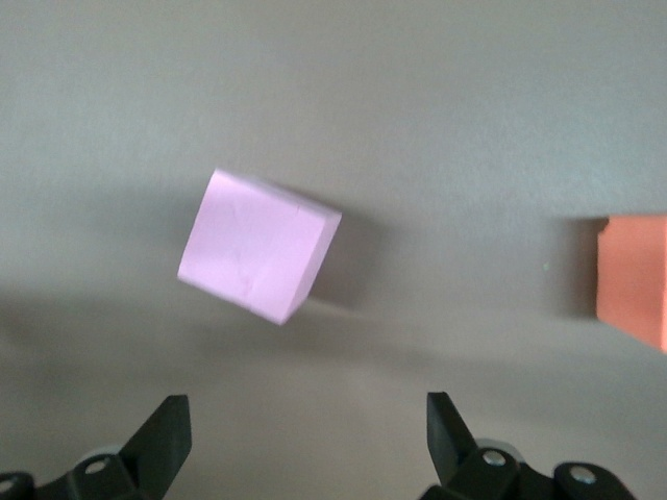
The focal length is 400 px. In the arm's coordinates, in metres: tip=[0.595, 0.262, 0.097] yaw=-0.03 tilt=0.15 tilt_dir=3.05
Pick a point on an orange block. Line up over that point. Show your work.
Orange block: at (633, 242)
Spot straight below the gripper: (341, 326)
Offset right in the picture ≈ 0.157 m
Offset up in the picture ≈ 0.057 m
Picture right, in the arm's axes = (cos(yaw), sin(yaw)) = (cos(-0.03), sin(-0.03)) = (1.000, -0.030)
Picture up, in the arm's axes = (-sin(yaw), cos(yaw)) = (0.030, 1.000)
Move = offset right × picture right + offset up × picture up = 0.157 × (1.000, -0.030) + 0.057 × (0.030, 1.000) = (0.159, 0.052) m
New position = tip + move = (0.595, 0.262) + (0.159, 0.052) = (0.754, 0.314) m
Distance to move = √(0.159² + 0.052²) = 0.167 m
Lined up to begin with (within 0.02 m)? 0.167 ≥ 0.02, so no
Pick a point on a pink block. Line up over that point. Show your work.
Pink block: at (261, 239)
Spot straight below the gripper: (341, 326)
Offset right in the picture ≈ -0.035 m
Offset up in the picture ≈ 0.062 m
Picture right, in the arm's axes = (cos(yaw), sin(yaw)) = (cos(-0.03), sin(-0.03)) = (1.000, -0.030)
Picture up, in the arm's axes = (-sin(yaw), cos(yaw)) = (0.030, 1.000)
Move = offset right × picture right + offset up × picture up = -0.035 × (1.000, -0.030) + 0.062 × (0.030, 1.000) = (-0.033, 0.063) m
New position = tip + move = (0.595, 0.262) + (-0.033, 0.063) = (0.562, 0.325) m
Distance to move = √((-0.033)² + 0.063²) = 0.071 m
Lined up to begin with (within 0.02 m)? 0.071 ≥ 0.02, so no
